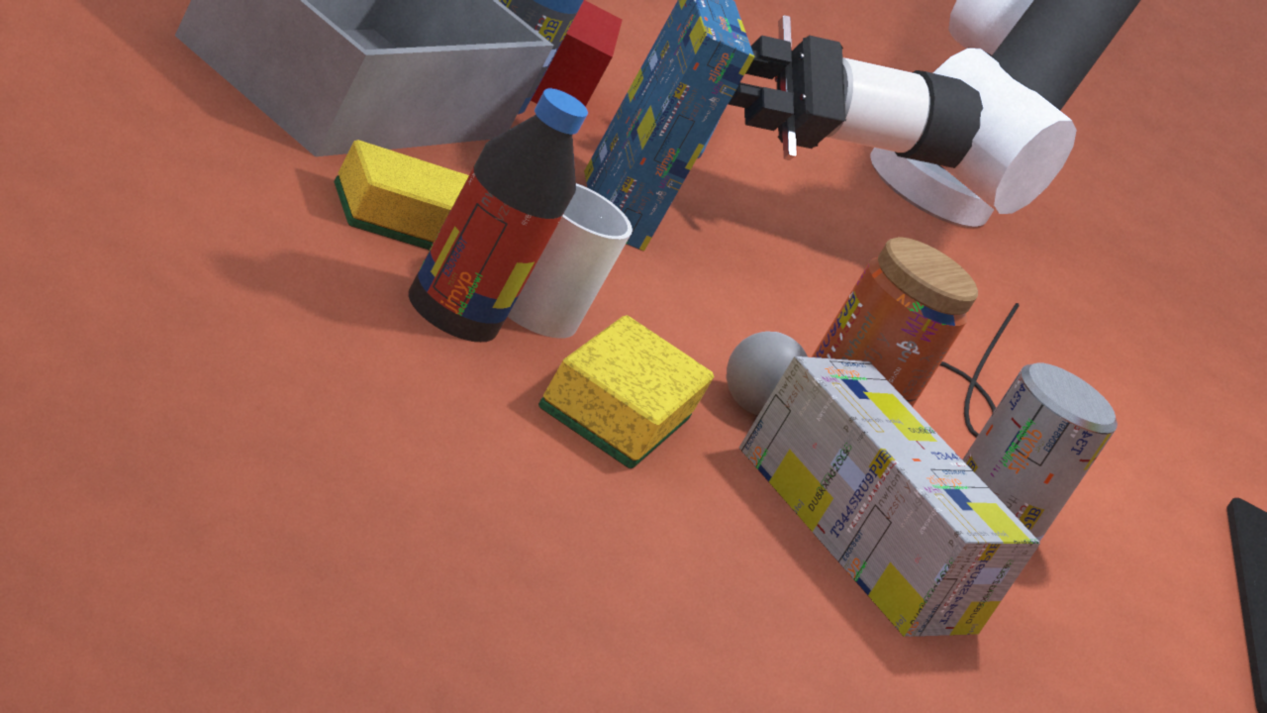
Compute the depth of the sponge at pixel column 626, row 390 in camera coordinates. Answer in a sentence.
The depth of the sponge at pixel column 626, row 390 is 5.5ft.
Is it the case that the block at pixel column 582, row 54 is closer to the camera than the can at pixel column 1041, row 443? Answer yes or no.
No
What's the z-distance of the spot at pixel column 312, row 82 from the camera? Answer in a sentence.
The camera is separated from the spot at pixel column 312, row 82 by 6.0ft.
I'd like the distance from the camera to the spot at pixel column 1114, row 695. Answer in a sentence.
The camera depth at the spot at pixel column 1114, row 695 is 5.7ft.
In the actual world, the sponge at pixel column 626, row 390 is how far from the can at pixel column 1041, row 443? Answer in a sentence.
The direct distance between the sponge at pixel column 626, row 390 and the can at pixel column 1041, row 443 works out to 1.0ft.
Tell me how far into the scene the spot at pixel column 958, row 184 sits, measured from the camera. Answer in a sentence.
From the lens, the spot at pixel column 958, row 184 is about 7.5ft away.
Depth-wise, how much farther is the spot at pixel column 984, row 226 than the spot at pixel column 89, row 19? Answer in a sentence.
With the spot at pixel column 89, row 19 set to zero depth, the spot at pixel column 984, row 226 sits at 1.7ft.
